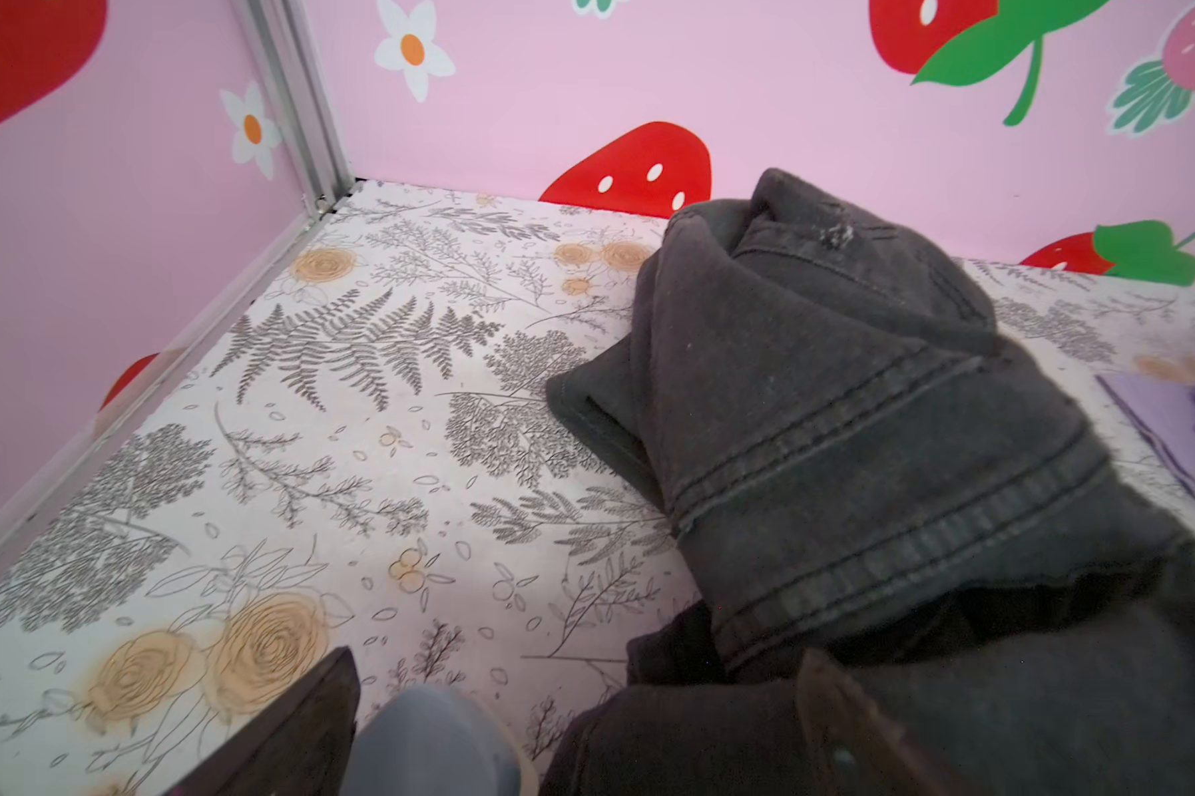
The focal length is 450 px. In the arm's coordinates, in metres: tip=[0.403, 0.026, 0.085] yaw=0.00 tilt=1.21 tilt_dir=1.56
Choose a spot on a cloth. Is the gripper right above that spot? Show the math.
Cloth: at (903, 511)
Spot straight below the gripper: (569, 739)
Gap right in the picture ≈ 0.078 m
Gap up in the picture ≈ 0.029 m
Picture right, in the arm's axes = (cos(yaw), sin(yaw)) = (cos(0.00), sin(0.00)) = (1.000, 0.000)
Picture up, in the arm's axes = (-sin(yaw), cos(yaw)) = (0.000, 1.000)
Move = gap right × picture right + gap up × picture up = 0.078 × (1.000, 0.000) + 0.029 × (0.000, 1.000) = (0.078, 0.029) m
New position = tip + move = (0.403, 0.026) + (0.078, 0.029) = (0.481, 0.055) m
Length of the move = √(0.078² + 0.029²) = 0.083 m
Lined up (within 0.02 m)? 0.083 ≥ 0.02, so no
